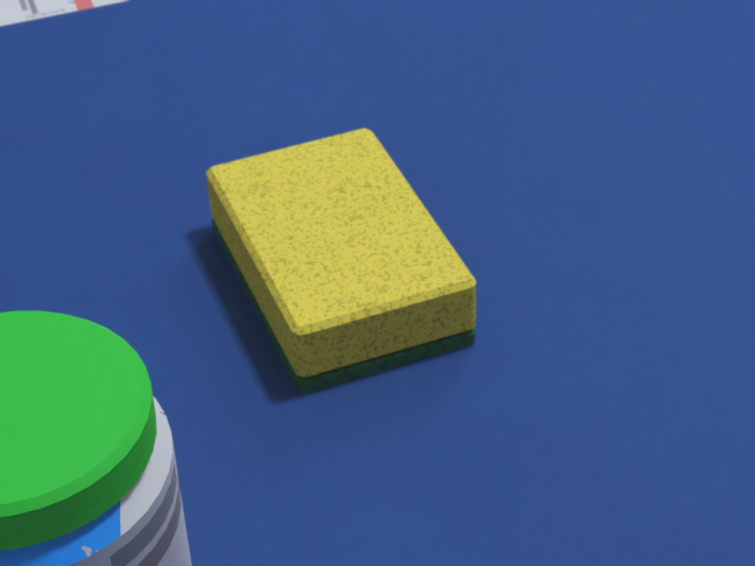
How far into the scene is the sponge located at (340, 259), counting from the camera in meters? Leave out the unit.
0.575
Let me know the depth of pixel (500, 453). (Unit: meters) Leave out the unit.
0.543
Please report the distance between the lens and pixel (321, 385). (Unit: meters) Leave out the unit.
0.566
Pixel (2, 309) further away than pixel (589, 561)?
yes
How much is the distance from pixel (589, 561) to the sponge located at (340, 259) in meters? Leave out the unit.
0.134
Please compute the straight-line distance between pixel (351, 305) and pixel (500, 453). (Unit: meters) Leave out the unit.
0.067
